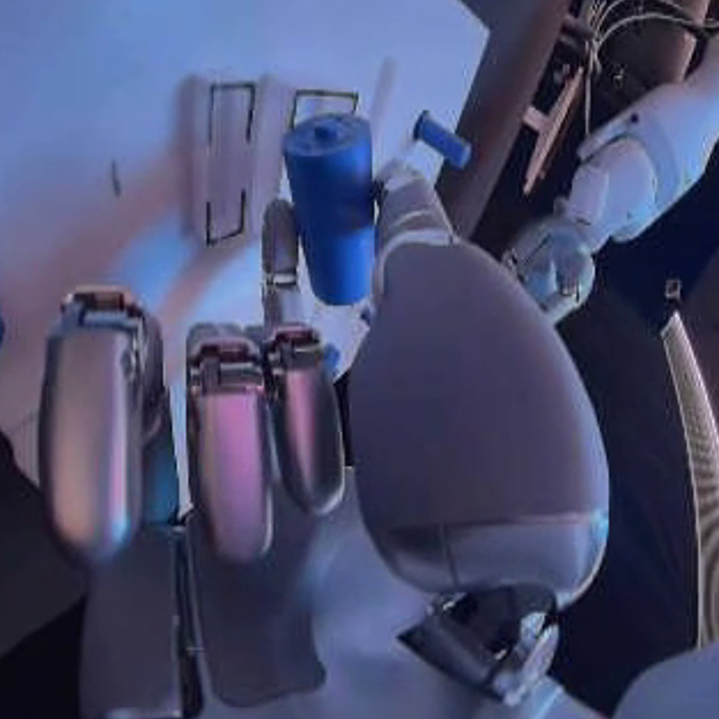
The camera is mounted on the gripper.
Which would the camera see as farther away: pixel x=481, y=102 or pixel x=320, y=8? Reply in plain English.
Comparing pixel x=320, y=8 and pixel x=481, y=102, the more distant object is pixel x=481, y=102.
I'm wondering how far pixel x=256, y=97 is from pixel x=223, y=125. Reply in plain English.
Measured in 3D, the distance from pixel x=223, y=125 to pixel x=256, y=97 is 1.5 cm.
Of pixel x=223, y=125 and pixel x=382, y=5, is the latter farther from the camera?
Yep.
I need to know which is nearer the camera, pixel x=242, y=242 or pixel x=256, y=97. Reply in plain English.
The nearer to the camera, of pixel x=242, y=242 and pixel x=256, y=97, is pixel x=256, y=97.
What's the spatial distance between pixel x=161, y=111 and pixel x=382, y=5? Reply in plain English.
As the crow flies, pixel x=161, y=111 to pixel x=382, y=5 is 12.2 cm.
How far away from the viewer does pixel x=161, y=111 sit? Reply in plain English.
The z-distance from the camera to pixel x=161, y=111 is 7.8 cm.
